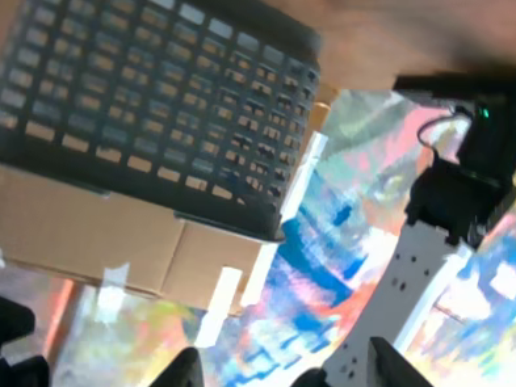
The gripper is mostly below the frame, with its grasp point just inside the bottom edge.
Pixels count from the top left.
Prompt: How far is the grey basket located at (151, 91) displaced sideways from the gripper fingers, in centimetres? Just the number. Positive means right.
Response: -14.3

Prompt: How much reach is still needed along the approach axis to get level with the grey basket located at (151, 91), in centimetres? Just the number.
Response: 42.7

